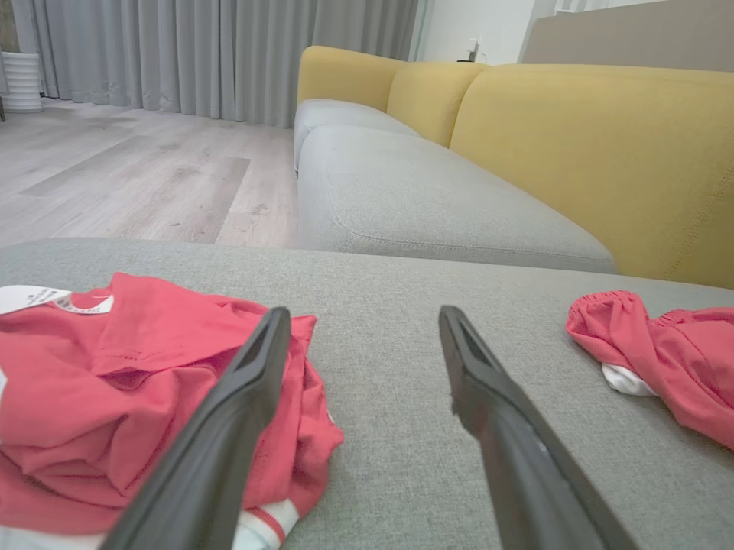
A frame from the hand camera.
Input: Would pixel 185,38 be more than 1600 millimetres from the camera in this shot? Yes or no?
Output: Yes
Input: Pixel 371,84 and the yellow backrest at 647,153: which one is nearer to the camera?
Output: The yellow backrest at 647,153, by the look of it.
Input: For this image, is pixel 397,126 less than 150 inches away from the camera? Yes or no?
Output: Yes
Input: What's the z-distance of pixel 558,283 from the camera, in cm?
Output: Depth: 41.8 centimetres.
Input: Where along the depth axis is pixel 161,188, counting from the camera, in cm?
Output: About 155.5 centimetres.
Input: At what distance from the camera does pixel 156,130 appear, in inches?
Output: Roughly 97.8 inches.
